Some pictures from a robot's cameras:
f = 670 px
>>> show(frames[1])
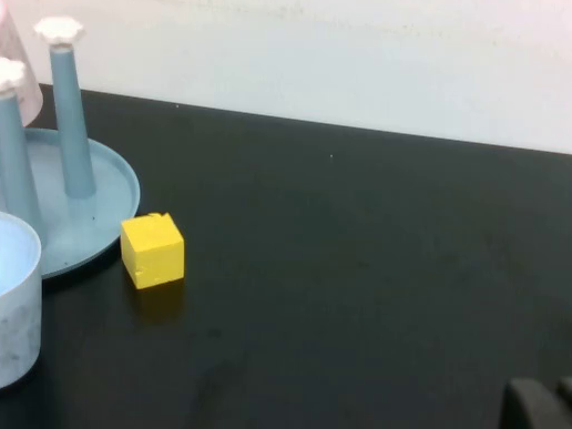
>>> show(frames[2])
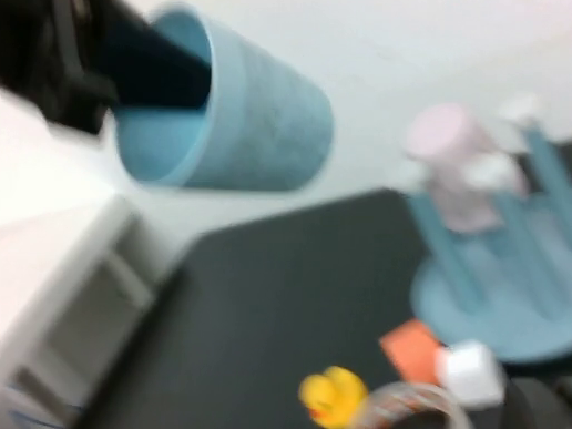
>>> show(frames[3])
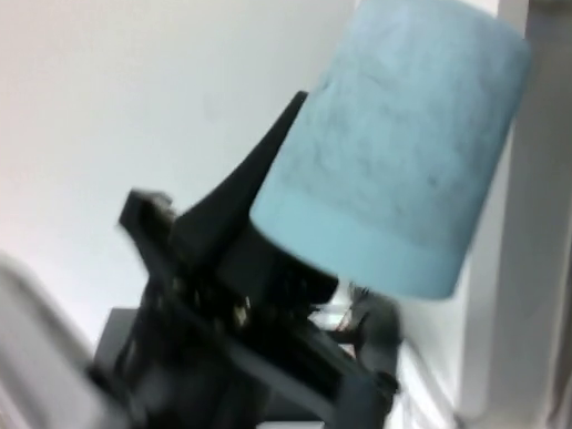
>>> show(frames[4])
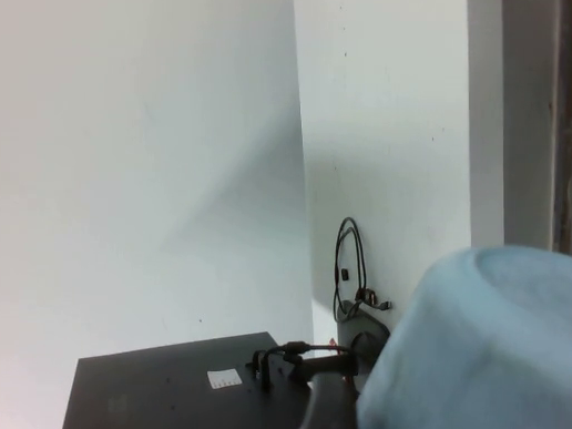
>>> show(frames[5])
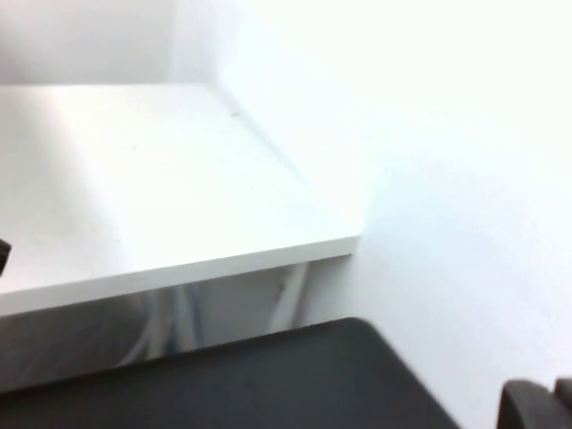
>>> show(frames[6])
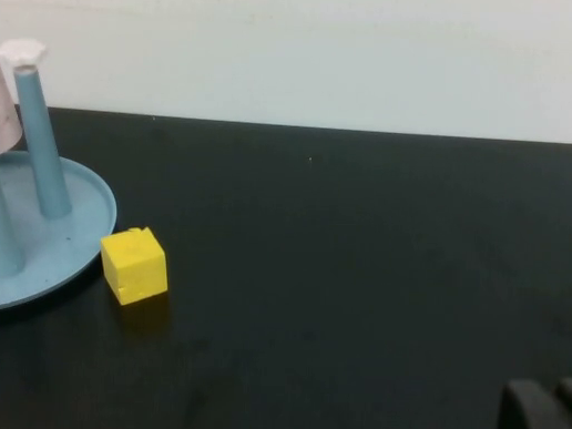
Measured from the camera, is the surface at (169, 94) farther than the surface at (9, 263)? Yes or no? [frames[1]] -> Yes
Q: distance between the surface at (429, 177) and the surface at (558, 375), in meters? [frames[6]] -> The real-world distance between the surface at (429, 177) and the surface at (558, 375) is approximately 0.214 m.
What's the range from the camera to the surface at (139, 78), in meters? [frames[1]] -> Looking through the camera, the surface at (139, 78) is about 0.656 m away.
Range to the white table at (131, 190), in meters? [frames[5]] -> The z-distance from the camera to the white table at (131, 190) is 1.016 m.
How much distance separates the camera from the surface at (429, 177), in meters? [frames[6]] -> From the lens, the surface at (429, 177) is about 0.587 m away.
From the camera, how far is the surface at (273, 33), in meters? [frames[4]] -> The surface at (273, 33) appears at a camera distance of 1.306 m.
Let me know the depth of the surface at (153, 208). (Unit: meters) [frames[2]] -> Measured from the camera, the surface at (153, 208) is 0.987 m away.
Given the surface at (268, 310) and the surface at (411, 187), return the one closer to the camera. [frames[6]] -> In the depth comparison of the surface at (268, 310) and the surface at (411, 187), the closer one is the surface at (268, 310).
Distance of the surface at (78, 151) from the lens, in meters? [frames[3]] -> From where the picture was taken, the surface at (78, 151) is about 1.383 m away.
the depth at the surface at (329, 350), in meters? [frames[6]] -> Seen from the camera, the surface at (329, 350) lies at a depth of 0.426 m.
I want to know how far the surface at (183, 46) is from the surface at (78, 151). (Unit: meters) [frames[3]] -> The distance from the surface at (183, 46) to the surface at (78, 151) is 0.305 m.
